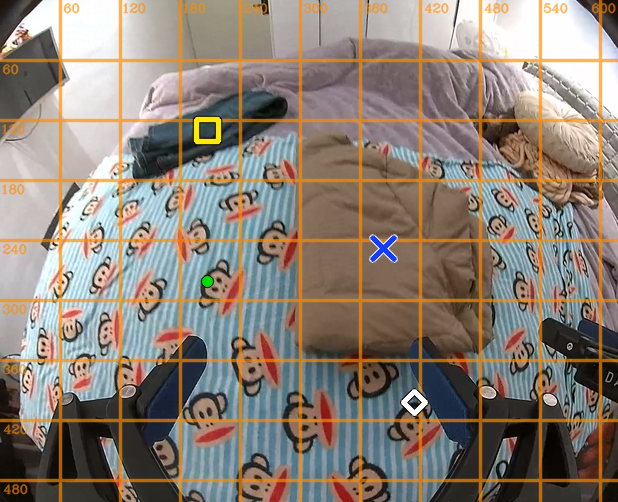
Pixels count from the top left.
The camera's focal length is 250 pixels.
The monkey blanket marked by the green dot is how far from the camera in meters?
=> Maybe 0.366 meters.
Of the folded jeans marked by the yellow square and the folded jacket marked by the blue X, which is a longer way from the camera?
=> The farther one is the folded jeans.
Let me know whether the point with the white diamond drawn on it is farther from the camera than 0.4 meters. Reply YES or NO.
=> NO
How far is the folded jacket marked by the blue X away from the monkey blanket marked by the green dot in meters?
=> About 0.261 meters, straight-line.
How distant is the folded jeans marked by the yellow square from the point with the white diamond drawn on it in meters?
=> It comes to 0.718 meters.
